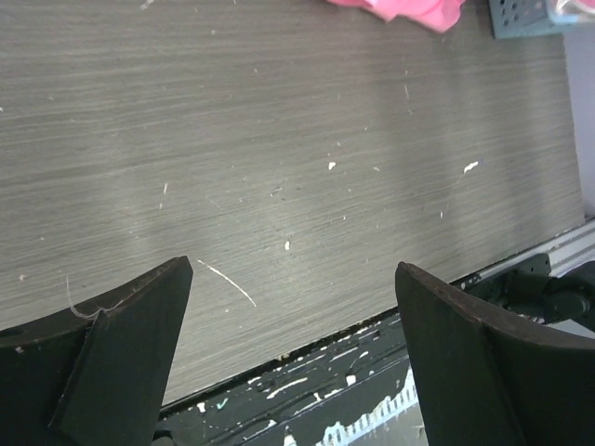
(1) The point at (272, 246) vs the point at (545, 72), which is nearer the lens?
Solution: Between the point at (272, 246) and the point at (545, 72), the one more in the foreground is the point at (272, 246).
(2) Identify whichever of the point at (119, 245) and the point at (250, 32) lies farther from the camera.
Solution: Comparing the point at (119, 245) with the point at (250, 32), the object at greater depth is the point at (250, 32).
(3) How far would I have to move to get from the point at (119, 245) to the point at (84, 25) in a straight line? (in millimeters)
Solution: Going straight from the point at (119, 245) to the point at (84, 25) covers 193 mm.
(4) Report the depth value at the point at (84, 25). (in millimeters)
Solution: Looking through the camera, the point at (84, 25) is about 311 mm away.
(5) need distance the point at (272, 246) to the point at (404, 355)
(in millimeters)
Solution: The straight-line distance between the point at (272, 246) and the point at (404, 355) is 236 mm.
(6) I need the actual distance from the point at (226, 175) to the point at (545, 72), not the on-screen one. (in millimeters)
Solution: The actual distance between the point at (226, 175) and the point at (545, 72) is close to 576 mm.
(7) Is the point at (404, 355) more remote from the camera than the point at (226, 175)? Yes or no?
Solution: Yes.
